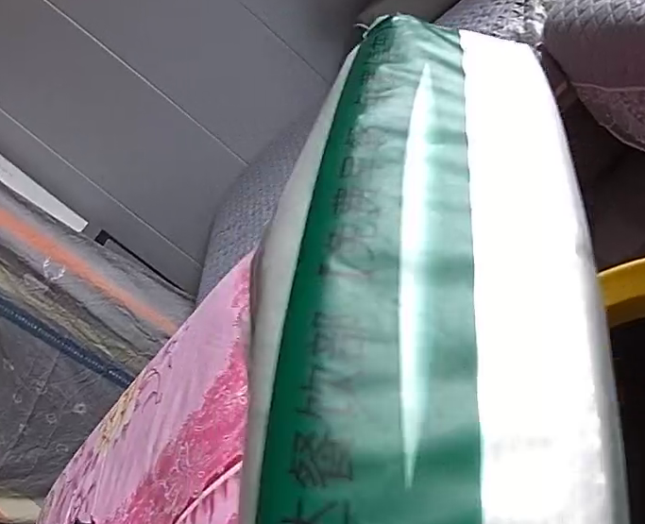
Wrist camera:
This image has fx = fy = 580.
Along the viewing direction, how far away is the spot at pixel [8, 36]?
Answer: 1.8 m
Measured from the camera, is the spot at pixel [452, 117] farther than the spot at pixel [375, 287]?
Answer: yes
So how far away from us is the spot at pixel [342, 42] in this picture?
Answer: 2.0 m
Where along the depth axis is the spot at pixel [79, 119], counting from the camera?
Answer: 1.9 m
